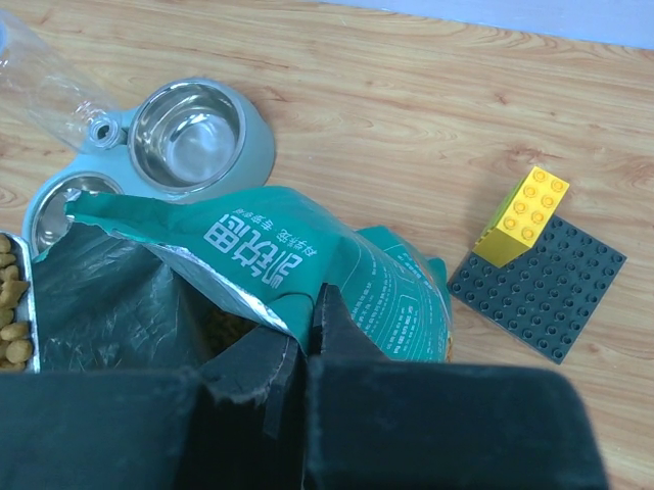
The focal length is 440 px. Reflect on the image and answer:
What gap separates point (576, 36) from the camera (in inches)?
19.10

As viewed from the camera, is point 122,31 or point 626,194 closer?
point 626,194

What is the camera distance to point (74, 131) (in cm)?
43.1

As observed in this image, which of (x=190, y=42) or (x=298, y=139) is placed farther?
(x=190, y=42)

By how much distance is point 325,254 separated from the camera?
128 mm

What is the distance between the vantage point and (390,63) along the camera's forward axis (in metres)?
0.514

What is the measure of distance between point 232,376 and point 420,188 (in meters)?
0.432

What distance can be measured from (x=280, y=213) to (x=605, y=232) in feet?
1.429

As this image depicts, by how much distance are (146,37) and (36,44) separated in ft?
0.810

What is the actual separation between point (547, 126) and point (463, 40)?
14.0 cm

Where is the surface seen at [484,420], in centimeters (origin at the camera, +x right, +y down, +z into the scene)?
(1.1, 1.3, 3.2)

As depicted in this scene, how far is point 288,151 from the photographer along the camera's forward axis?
50.9 centimetres

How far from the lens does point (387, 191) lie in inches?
19.09

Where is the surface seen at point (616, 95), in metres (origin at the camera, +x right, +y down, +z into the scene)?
(0.316, -0.163, 0.472)

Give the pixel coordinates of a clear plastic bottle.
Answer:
[25,69]

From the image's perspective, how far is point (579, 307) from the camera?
427 mm

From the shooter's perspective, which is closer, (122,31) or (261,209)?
(261,209)

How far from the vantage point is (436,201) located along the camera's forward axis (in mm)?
475
